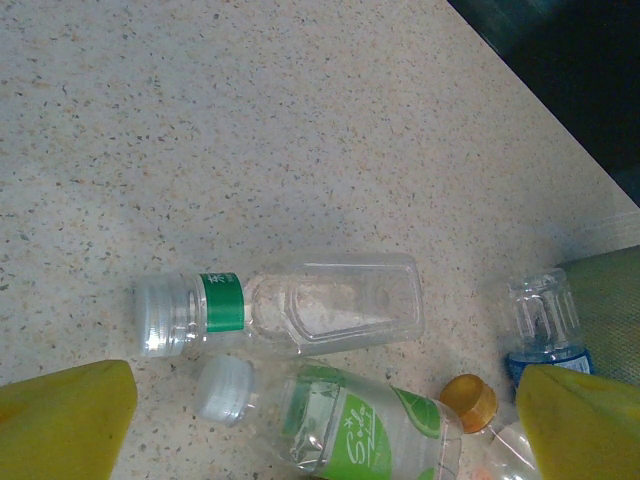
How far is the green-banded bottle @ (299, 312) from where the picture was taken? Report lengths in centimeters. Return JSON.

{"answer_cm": 20.2}

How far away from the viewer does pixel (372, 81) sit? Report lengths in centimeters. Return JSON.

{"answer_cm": 35.2}

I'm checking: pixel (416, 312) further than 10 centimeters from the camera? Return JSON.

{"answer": true}

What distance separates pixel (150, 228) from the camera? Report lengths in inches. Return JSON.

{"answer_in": 8.9}

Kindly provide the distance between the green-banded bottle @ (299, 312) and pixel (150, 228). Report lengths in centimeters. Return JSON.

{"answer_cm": 10.1}

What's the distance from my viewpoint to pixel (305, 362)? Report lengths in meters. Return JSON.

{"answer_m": 0.218}

